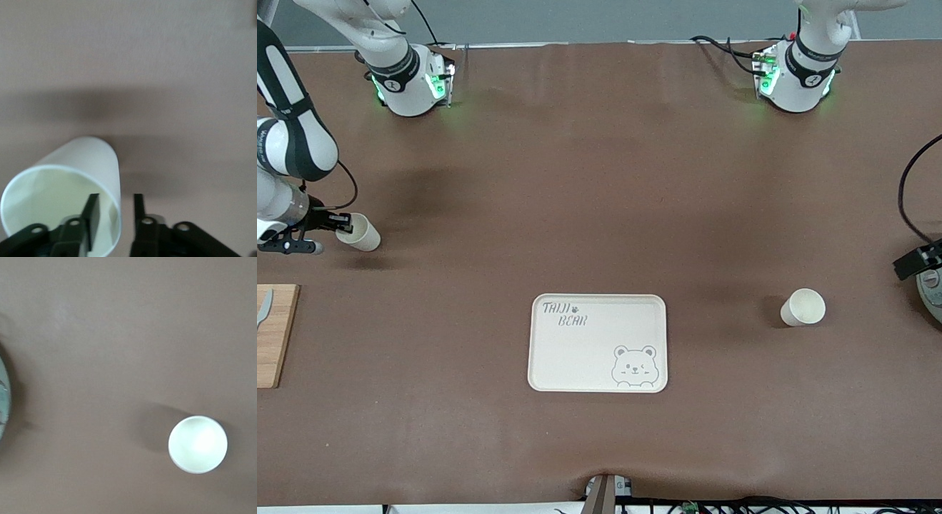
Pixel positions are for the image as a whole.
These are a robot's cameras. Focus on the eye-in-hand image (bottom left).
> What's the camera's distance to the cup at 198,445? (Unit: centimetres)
Close to 45.9 centimetres.
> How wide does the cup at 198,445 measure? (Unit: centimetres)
The cup at 198,445: about 7.9 centimetres.
